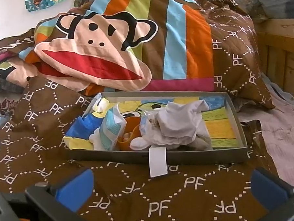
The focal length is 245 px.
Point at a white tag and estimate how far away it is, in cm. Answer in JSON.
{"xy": [157, 164], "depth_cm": 39.2}
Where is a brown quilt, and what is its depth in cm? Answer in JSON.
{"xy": [142, 196], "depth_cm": 36.6}
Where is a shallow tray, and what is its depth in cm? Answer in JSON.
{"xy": [232, 116], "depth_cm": 59.1}
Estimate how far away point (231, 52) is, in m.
0.700
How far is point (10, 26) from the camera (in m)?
1.470
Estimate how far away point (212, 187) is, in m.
0.382
